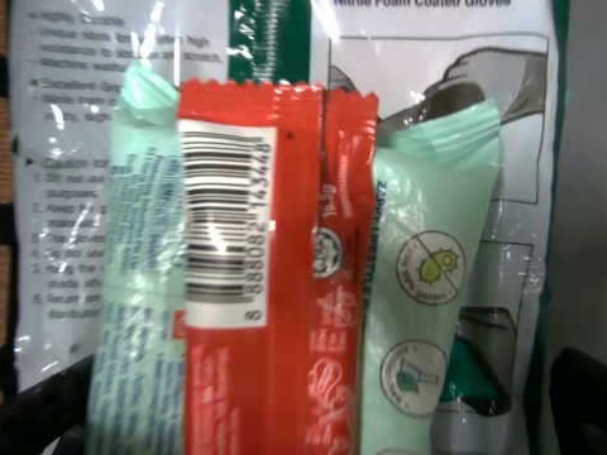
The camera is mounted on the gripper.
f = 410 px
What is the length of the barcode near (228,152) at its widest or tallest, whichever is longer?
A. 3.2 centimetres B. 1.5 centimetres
A
